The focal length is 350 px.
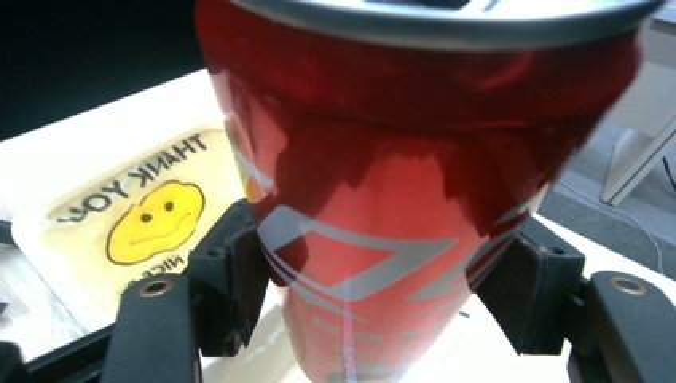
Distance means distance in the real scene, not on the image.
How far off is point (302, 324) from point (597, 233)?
169.7 centimetres

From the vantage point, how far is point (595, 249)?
0.420m

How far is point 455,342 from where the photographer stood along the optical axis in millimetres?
321

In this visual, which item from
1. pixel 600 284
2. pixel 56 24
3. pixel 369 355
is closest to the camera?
pixel 600 284

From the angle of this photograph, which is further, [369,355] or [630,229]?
[630,229]

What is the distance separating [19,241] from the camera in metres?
0.193

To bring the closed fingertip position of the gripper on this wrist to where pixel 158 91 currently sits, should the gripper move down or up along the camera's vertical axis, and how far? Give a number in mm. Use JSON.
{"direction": "up", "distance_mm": 176}

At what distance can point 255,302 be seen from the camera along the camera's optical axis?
0.083m

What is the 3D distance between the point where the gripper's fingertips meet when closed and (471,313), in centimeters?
28.6

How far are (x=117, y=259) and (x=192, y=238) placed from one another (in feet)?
0.217

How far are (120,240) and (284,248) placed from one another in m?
0.251

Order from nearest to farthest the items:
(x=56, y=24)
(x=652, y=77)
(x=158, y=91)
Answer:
(x=158, y=91), (x=56, y=24), (x=652, y=77)

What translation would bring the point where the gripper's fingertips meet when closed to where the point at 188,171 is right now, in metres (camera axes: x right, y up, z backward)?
(-0.134, 0.026, -0.179)

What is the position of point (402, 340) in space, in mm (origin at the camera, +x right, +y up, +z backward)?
(16, -35, -83)

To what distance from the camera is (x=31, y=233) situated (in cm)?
20.1

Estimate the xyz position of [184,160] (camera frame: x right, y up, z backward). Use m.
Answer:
(-0.125, 0.026, -0.283)

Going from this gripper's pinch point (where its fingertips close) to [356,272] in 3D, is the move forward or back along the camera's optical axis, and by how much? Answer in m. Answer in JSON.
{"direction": "back", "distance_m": 0.049}

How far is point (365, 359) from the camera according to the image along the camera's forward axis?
8.8 cm

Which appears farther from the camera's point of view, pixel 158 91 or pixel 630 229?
pixel 630 229

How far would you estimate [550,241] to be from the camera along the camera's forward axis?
0.074 meters

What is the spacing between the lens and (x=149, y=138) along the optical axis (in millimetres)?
487

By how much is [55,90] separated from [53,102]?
0.091 ft

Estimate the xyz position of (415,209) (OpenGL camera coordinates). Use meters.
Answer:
(0.012, -0.003, -0.052)

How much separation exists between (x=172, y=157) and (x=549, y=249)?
0.269 m

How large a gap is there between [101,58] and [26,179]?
0.470m

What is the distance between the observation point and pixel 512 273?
0.078 meters

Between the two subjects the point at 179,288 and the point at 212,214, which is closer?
the point at 179,288
